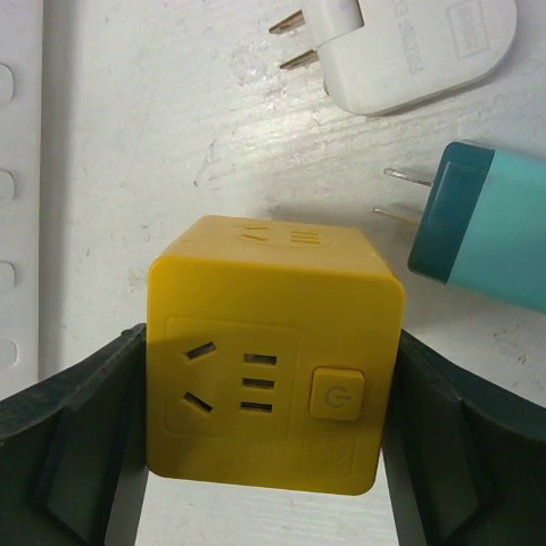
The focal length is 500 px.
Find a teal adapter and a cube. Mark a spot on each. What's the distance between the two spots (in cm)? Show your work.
Teal adapter: pixel (507, 225), depth ≈ 13.6 cm
Cube: pixel (275, 341), depth ≈ 11.2 cm
Offset across the image ≈ 7.0 cm
Depth offset = 13.6 - 11.2 = 2.4 cm
Distance = √(offset across the image² + depth offset²) = √(7.0² + 2.4²) = 7.4 cm
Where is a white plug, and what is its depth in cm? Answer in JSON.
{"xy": [412, 52], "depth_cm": 14.3}
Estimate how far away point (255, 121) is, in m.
0.184
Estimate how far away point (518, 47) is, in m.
0.146
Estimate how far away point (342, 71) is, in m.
0.153
